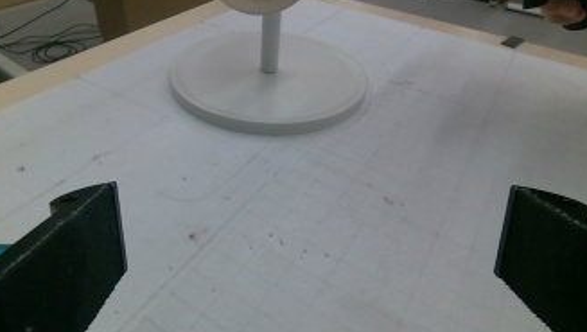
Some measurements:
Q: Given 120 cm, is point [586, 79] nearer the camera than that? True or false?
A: true
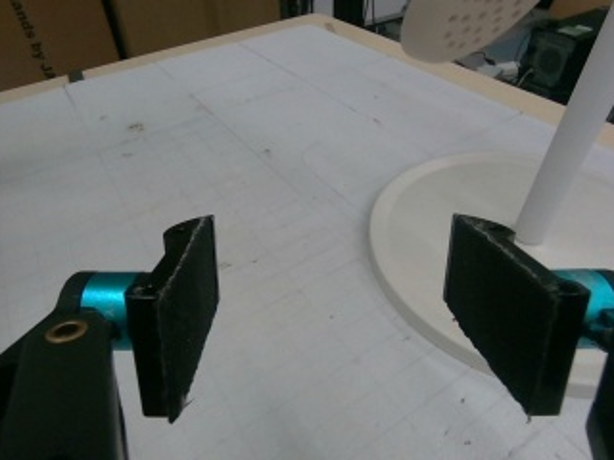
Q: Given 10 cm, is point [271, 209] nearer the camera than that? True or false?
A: false
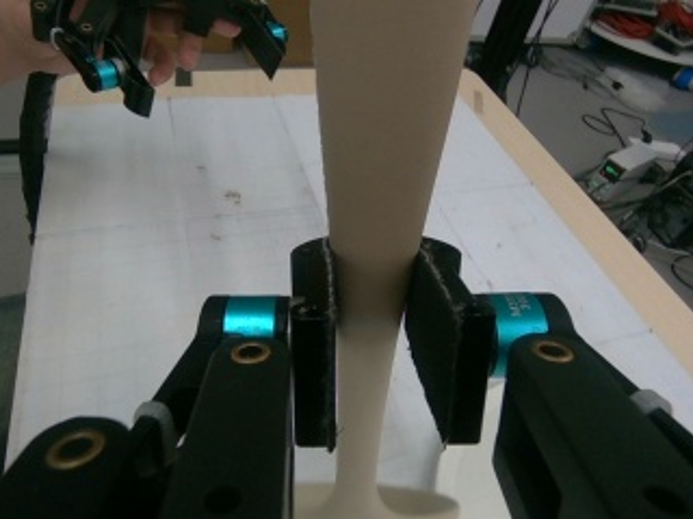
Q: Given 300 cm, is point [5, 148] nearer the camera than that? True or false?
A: true
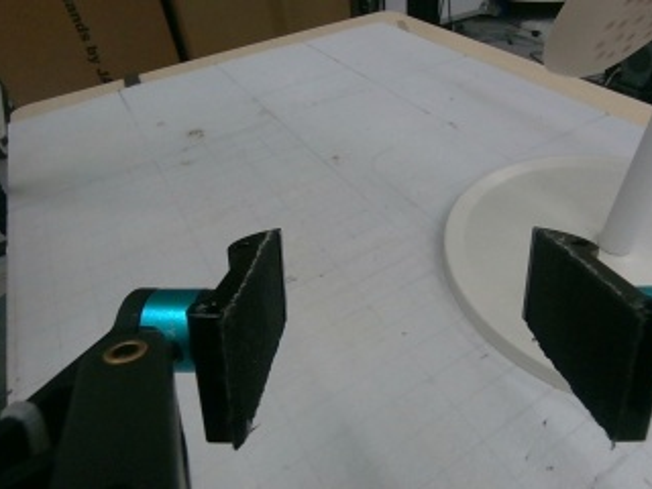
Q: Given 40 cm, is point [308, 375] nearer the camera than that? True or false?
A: true
